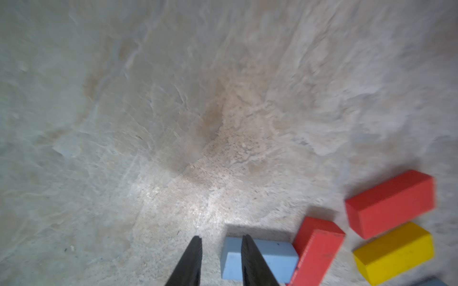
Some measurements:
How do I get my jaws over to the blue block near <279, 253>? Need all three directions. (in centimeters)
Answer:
right 4.5, down 3.8, forward 1.6
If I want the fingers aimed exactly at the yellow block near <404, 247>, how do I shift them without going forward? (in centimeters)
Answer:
right 15.6, down 4.2
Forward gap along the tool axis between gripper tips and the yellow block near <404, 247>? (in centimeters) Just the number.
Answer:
2.3
